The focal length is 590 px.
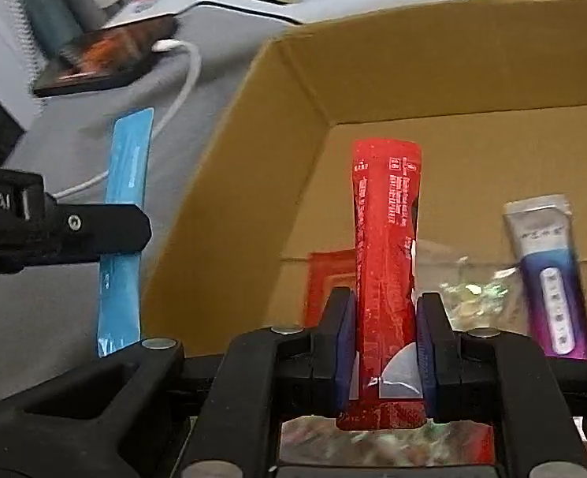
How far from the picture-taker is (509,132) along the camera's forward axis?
394 millimetres

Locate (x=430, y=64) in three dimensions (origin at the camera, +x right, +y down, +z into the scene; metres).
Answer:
(0.096, -0.123, 0.397)

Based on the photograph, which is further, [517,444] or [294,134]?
[294,134]

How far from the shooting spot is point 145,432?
7.8cm

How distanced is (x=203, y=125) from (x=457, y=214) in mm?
182

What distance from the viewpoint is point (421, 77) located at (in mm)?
410

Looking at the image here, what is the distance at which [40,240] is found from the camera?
0.17m

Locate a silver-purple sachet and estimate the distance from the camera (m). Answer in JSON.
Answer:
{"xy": [551, 278], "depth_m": 0.302}

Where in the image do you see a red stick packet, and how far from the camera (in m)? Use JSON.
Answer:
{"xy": [386, 223], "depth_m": 0.132}

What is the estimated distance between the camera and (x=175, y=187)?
393mm

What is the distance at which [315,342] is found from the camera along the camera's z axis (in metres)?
0.10

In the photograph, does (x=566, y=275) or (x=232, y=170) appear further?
(x=232, y=170)

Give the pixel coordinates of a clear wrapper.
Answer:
[473, 294]

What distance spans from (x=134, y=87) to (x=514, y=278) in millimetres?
293

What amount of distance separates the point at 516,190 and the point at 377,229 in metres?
0.27

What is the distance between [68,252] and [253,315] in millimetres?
223

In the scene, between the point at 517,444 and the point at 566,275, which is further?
the point at 566,275

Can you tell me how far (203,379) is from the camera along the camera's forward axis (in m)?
0.09

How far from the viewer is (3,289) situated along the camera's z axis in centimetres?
35.4

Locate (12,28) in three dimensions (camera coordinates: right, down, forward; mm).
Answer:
(-567, -386, 1013)
